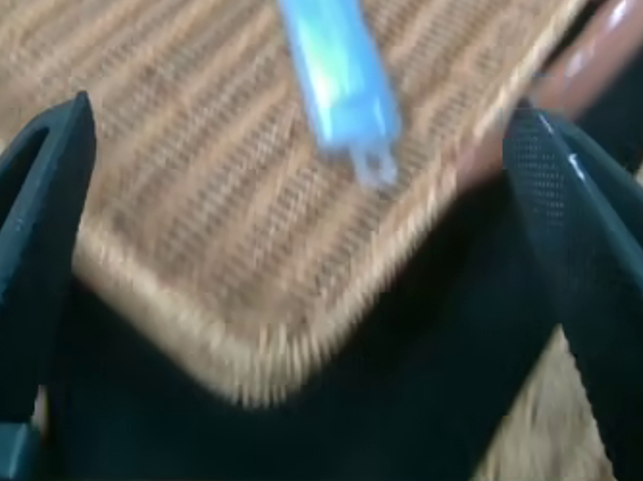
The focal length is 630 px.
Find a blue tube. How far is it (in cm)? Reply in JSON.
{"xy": [330, 41], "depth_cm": 27.1}
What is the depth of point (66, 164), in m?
0.112
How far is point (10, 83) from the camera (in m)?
0.277
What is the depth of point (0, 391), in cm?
8.4
